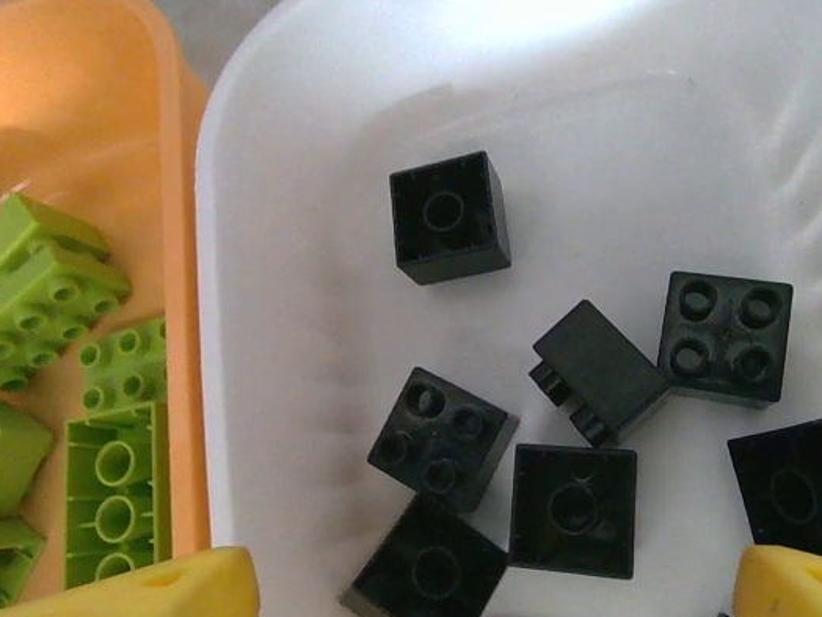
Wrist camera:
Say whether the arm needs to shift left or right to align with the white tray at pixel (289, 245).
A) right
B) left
B

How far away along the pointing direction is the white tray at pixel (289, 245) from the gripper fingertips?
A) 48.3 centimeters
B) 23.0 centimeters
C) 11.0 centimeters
C

